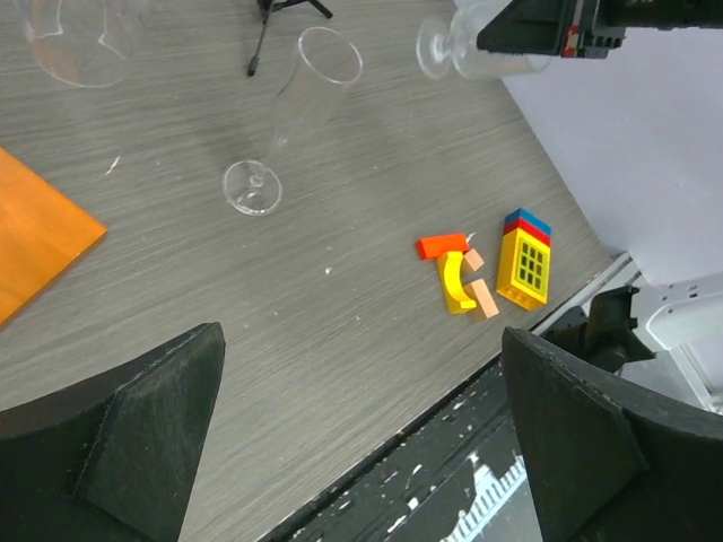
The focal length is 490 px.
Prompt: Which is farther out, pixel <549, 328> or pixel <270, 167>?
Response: pixel <549, 328>

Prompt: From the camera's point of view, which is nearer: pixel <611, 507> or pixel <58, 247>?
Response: pixel <611, 507>

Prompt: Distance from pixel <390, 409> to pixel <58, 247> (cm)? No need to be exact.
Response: 35

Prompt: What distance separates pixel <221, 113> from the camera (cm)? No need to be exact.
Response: 56

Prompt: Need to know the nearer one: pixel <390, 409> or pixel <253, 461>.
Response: pixel <253, 461>

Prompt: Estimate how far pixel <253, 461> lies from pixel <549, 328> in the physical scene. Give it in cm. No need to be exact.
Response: 44

